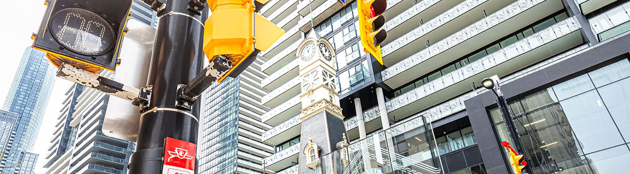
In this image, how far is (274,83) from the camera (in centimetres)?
5483

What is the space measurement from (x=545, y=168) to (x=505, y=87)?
580cm

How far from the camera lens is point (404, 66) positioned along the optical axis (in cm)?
3983

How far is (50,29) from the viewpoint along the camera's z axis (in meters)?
3.23

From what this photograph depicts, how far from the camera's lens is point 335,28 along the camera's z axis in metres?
48.0

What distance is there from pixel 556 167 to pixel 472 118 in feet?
20.4

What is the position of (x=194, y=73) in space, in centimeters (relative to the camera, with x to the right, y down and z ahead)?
(-120, -13, 392)

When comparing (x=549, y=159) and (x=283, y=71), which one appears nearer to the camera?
(x=549, y=159)

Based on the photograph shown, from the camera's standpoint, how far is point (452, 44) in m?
37.4

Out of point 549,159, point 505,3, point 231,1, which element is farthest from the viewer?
point 505,3

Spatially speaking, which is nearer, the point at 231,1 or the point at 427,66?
the point at 231,1

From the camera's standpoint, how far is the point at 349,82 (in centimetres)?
4199

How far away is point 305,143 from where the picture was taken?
91.4 feet

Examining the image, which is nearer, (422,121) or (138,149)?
(138,149)

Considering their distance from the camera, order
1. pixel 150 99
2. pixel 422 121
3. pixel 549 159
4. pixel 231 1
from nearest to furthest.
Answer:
pixel 231 1 → pixel 150 99 → pixel 422 121 → pixel 549 159

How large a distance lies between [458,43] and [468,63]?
2891 millimetres

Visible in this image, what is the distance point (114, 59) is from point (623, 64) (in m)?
26.7

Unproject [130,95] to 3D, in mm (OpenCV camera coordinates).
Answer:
(-1723, 81, 3680)

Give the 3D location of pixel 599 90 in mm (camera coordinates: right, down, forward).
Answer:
(16093, 219, 22223)

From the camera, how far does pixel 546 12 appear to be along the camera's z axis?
3497 cm

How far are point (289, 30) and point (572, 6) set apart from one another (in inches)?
1397

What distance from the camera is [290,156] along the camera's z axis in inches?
1845

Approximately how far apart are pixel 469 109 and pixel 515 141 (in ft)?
54.2
